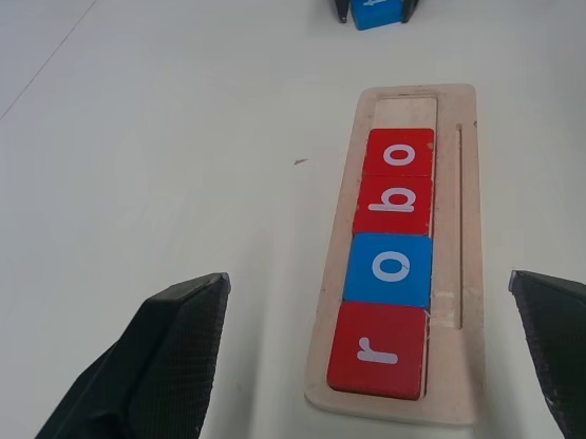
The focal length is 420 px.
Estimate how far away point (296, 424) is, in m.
0.13
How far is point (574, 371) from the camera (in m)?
0.08
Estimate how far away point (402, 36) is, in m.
0.25
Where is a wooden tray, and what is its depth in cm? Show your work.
Position in the image: (456, 259)
Endpoints: (328, 252), (481, 255)
Apparent size = √((481 − 328)² + (255 − 252)²) = 153 px
Real size ≈ 5.5 cm
Depth = focal length × real size / apparent size = 420 × 5.5 / 153 = 15.1 cm
